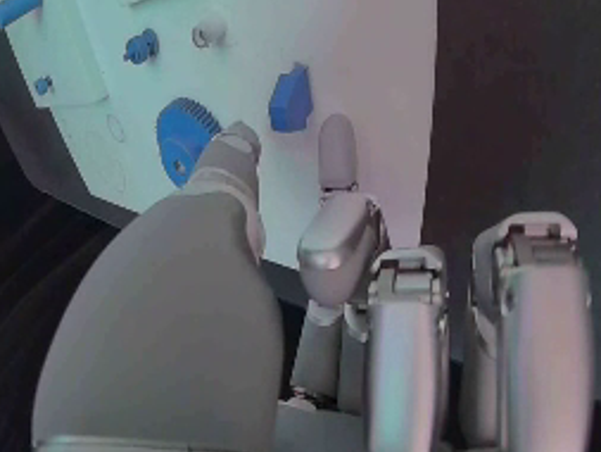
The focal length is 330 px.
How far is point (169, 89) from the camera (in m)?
0.207
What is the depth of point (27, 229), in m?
0.832
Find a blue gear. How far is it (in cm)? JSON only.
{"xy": [186, 129], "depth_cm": 19.7}
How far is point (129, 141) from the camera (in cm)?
26.7
